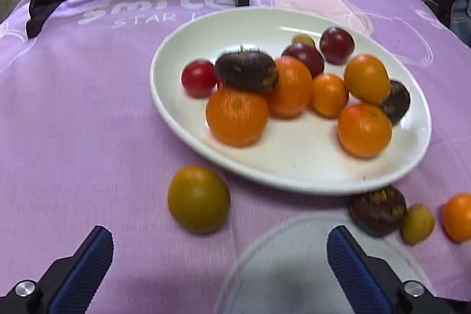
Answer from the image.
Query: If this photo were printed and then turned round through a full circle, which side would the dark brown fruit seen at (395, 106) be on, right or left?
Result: right
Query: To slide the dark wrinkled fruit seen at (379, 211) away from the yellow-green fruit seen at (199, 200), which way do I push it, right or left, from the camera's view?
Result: right
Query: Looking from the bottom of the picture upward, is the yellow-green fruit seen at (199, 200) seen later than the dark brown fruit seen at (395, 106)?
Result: no
